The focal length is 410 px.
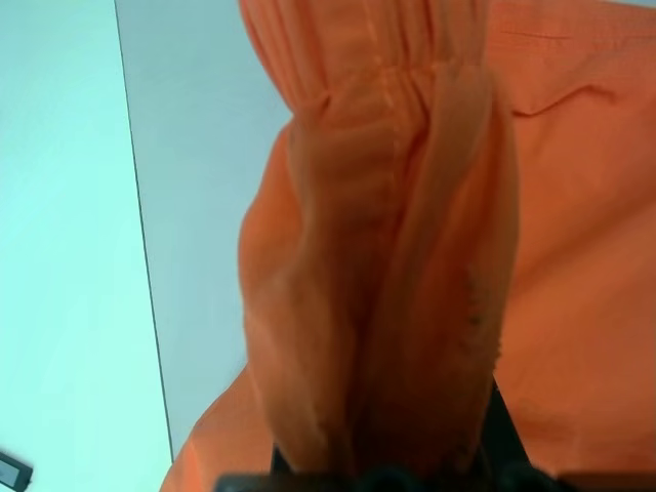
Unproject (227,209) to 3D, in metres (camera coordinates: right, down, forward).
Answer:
(-0.067, -0.026, 0.278)

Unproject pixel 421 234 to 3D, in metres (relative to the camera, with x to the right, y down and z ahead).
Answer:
(0.024, -0.003, 0.099)

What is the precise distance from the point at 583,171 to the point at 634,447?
0.430 ft

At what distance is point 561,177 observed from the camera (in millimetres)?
207

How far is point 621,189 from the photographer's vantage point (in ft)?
0.644

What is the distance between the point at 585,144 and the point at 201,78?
27.4cm

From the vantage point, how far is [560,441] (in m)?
0.152

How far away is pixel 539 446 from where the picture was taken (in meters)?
0.150

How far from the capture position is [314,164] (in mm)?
114

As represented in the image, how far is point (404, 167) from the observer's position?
0.366ft

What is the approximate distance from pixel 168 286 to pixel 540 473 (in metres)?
0.266

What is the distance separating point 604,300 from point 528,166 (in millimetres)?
77

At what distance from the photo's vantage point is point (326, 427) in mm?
78

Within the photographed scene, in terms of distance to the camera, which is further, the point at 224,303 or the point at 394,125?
the point at 224,303

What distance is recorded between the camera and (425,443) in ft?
0.251

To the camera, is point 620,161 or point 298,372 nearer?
point 298,372

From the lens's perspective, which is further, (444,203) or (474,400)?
(444,203)
